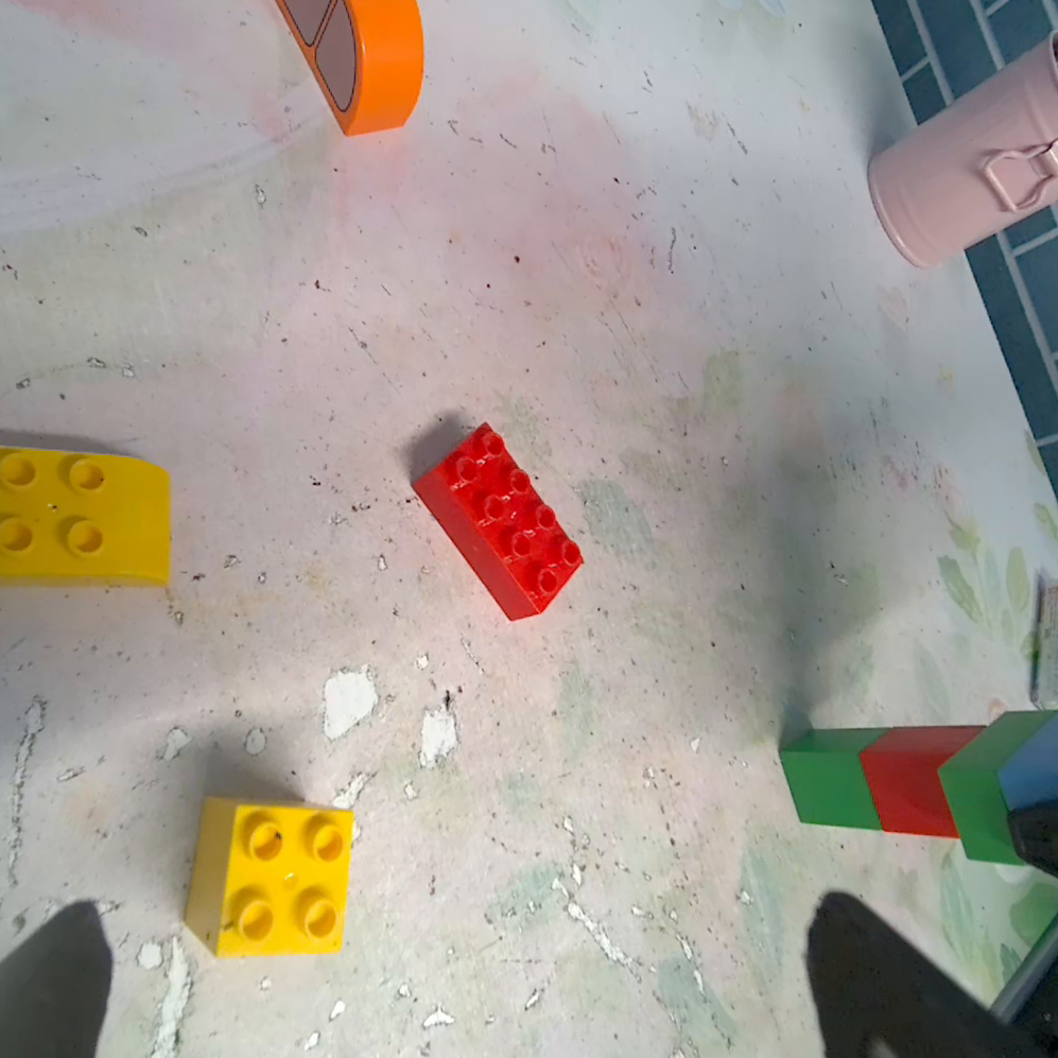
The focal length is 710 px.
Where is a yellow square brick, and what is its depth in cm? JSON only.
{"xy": [24, 517], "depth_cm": 18.3}
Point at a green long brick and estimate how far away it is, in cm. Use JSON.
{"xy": [824, 760], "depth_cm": 31.5}
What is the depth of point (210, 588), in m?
0.223
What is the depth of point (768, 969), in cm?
30.0
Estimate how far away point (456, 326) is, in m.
0.298
